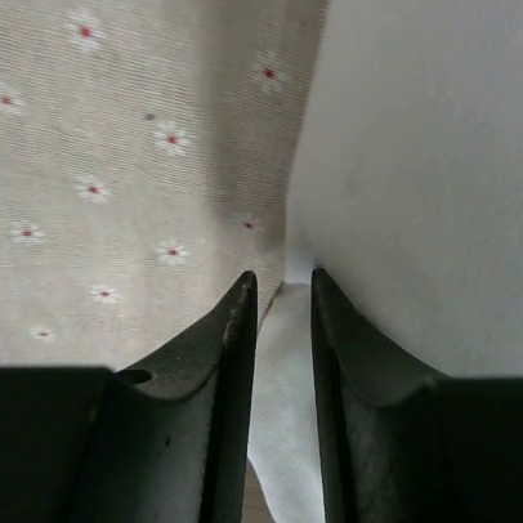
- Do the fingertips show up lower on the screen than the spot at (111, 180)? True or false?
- true
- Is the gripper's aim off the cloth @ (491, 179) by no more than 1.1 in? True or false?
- false
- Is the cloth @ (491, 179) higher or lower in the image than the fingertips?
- higher
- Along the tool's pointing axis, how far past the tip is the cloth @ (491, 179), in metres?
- 0.009 m
